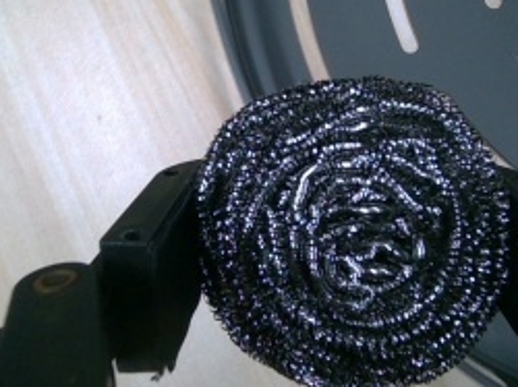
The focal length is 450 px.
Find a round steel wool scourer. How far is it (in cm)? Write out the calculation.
Pixel: (353, 203)
Edges: (202, 248), (506, 226)
Span in pixels = √((506 − 202)² + (248 − 226)²) = 305 px
Actual span ≈ 5.3 cm
Depth = focal length × actual span ÷ span in pixels = 450 × 5.3 ÷ 305 = 7.8 cm
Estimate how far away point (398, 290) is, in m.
0.074
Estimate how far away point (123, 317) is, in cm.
6.8
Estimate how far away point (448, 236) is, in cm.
7.4
